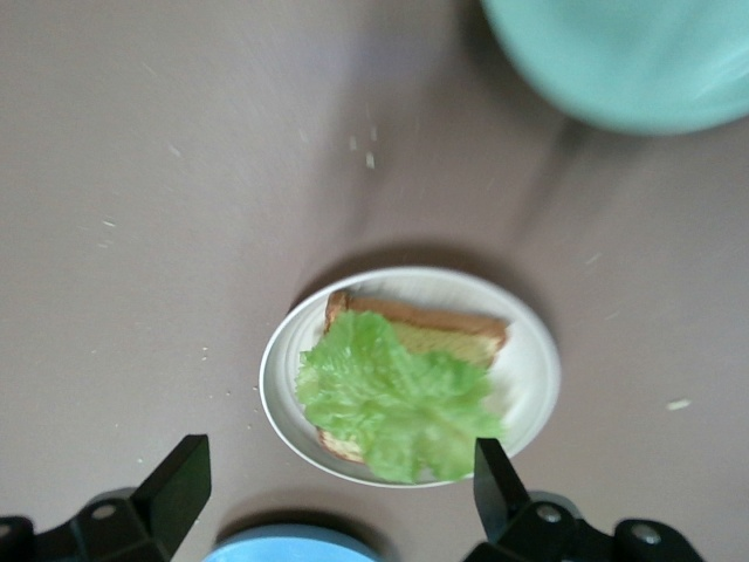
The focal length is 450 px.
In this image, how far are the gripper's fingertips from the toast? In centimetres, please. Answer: 14.7 cm
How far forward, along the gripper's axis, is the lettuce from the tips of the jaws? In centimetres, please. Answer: 12.8 cm
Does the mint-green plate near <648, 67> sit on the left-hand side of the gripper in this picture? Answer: No
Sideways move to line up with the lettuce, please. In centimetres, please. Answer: 3.6 cm right
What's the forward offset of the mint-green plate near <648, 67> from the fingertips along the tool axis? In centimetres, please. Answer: 7.0 cm
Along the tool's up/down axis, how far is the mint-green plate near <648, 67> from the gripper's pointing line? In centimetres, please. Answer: 15.7 cm up
